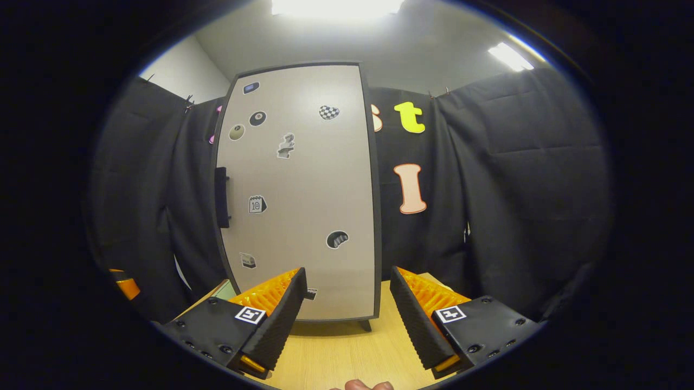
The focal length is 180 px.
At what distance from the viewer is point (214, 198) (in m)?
0.287

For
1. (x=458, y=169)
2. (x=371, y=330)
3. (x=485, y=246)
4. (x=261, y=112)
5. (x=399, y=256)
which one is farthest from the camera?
(x=399, y=256)

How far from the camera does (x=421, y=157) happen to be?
38.21 inches

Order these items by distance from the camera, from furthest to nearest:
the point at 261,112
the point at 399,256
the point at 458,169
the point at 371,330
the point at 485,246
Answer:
1. the point at 399,256
2. the point at 458,169
3. the point at 485,246
4. the point at 371,330
5. the point at 261,112

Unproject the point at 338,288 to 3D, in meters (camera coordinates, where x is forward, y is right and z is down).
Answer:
(0.366, -0.024, 0.244)

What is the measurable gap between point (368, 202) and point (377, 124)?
79.4 cm

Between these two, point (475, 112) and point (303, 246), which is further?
point (475, 112)

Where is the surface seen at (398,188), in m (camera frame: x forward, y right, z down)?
(0.983, 0.296, -0.074)

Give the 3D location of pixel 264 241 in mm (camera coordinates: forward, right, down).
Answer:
(340, -182, 104)

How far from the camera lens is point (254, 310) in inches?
2.49

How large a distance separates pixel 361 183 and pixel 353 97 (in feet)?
0.771

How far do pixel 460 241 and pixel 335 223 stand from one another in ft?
2.659

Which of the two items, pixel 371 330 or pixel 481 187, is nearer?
pixel 371 330

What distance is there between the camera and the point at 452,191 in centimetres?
82.9

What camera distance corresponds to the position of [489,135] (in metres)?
0.599

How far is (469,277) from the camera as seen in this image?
68.5cm

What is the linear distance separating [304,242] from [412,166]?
2.765 feet

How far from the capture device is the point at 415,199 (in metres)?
0.975

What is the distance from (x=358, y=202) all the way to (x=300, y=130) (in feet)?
0.701

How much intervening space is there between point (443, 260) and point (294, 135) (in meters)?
0.986

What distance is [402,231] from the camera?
38.76 inches

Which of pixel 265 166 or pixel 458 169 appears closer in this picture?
pixel 265 166

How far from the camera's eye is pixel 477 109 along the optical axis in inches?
24.84
